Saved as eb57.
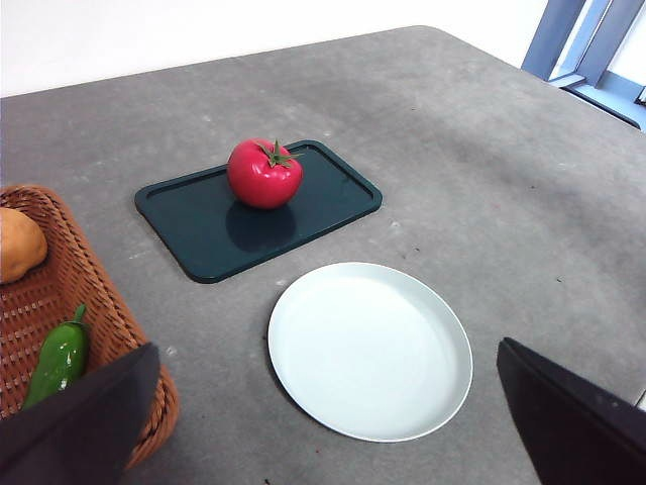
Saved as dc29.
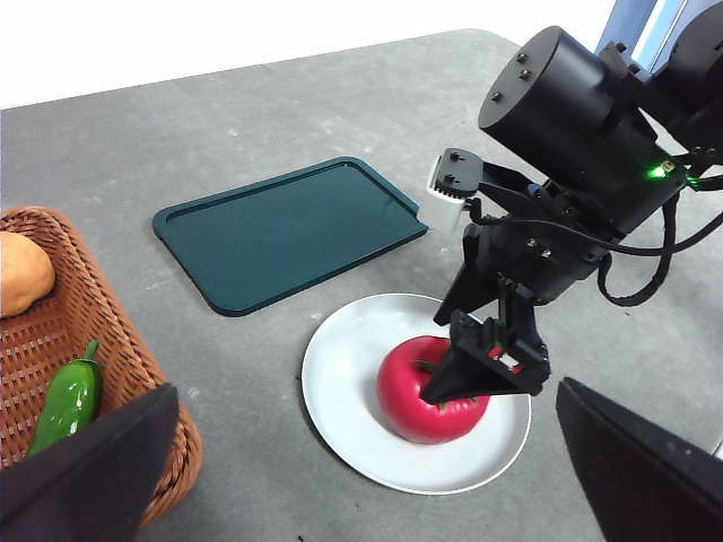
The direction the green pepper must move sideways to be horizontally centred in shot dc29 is right.
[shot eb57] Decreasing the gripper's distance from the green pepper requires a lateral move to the left.
